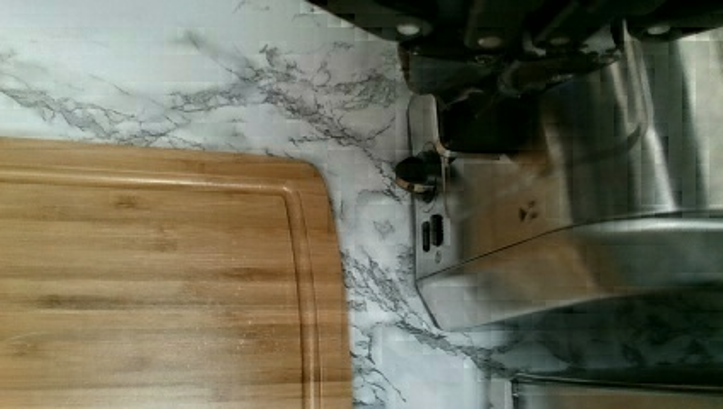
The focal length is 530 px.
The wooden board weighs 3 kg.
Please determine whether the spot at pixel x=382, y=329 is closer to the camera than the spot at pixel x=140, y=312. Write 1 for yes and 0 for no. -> 0
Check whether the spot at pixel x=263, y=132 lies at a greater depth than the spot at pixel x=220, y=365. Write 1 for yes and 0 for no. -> 1
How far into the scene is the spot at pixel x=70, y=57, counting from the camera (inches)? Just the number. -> 12.2
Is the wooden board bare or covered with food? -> Bare.
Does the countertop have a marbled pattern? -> Yes, it does.
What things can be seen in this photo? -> A wooden cutting board, a silver metal appliance with a knob and black buttons, a marbled countertop, and dark gripper parts at the top.
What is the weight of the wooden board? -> 3 kg.
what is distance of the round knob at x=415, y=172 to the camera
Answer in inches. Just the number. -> 10.6
